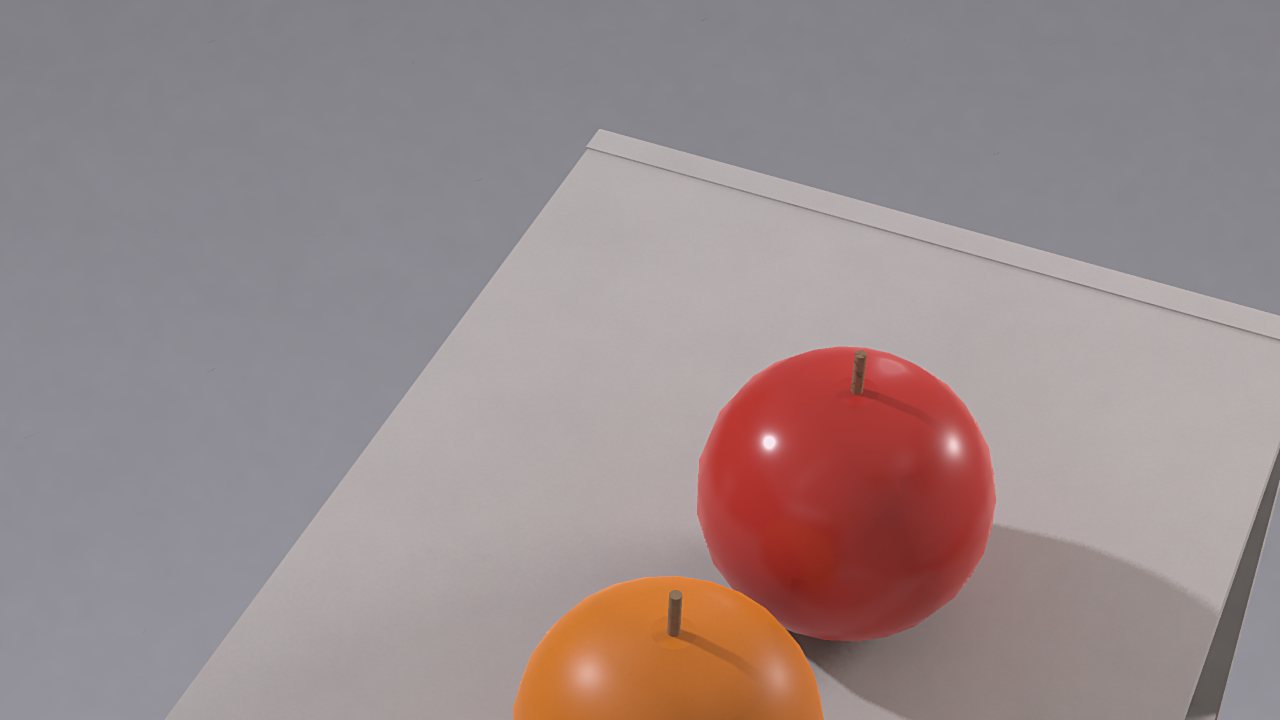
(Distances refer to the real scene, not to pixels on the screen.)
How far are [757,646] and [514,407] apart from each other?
0.143m

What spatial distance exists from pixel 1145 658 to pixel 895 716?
0.058 m

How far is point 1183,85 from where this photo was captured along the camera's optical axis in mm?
2781

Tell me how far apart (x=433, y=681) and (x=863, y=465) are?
104mm

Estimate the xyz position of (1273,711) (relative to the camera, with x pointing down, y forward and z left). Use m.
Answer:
(0.284, 2.124, -0.511)

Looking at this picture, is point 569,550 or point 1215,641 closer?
point 569,550

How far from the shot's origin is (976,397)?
63.1 centimetres

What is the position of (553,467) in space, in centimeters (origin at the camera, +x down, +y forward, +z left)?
(2.5, 60.8, 2.0)

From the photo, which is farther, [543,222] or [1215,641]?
[1215,641]

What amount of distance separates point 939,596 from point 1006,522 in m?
0.058

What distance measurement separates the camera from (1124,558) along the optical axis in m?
0.591

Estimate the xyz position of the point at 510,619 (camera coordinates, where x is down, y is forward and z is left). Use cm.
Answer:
(5.6, 57.2, 2.8)

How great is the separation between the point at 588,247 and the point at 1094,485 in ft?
0.476

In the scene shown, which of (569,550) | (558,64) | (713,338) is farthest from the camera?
(558,64)

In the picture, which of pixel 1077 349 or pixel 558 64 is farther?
pixel 558 64

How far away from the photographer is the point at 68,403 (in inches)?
92.83

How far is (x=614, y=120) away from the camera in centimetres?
270.4

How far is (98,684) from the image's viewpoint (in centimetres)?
210.9

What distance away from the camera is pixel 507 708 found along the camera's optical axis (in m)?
0.553

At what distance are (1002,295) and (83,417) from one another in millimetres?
1785

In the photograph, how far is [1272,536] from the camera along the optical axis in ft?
7.463

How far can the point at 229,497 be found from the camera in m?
2.274

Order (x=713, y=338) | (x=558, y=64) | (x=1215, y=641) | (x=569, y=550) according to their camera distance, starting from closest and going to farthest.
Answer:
(x=569, y=550) < (x=713, y=338) < (x=1215, y=641) < (x=558, y=64)
